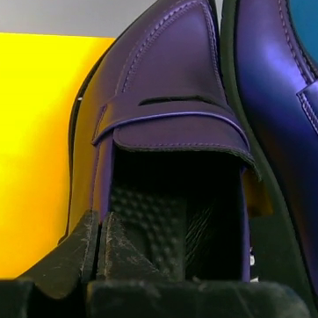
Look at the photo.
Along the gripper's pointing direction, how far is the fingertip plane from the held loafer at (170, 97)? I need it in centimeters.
7.6 cm
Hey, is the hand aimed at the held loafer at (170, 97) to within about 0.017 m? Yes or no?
no
